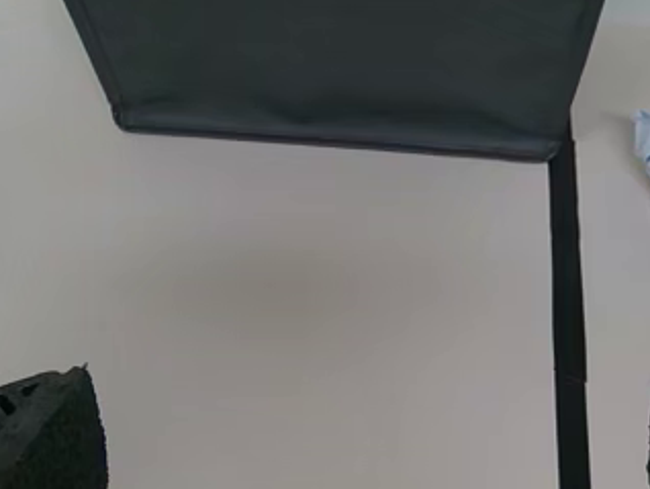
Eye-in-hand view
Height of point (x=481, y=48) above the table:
0.089 m
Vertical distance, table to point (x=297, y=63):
0.066 m
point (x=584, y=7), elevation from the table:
0.123 m
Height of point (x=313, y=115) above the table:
0.023 m
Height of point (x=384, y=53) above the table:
0.080 m
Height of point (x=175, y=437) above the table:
0.000 m
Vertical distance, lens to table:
0.432 m
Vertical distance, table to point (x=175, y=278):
0.000 m
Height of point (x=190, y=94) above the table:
0.031 m
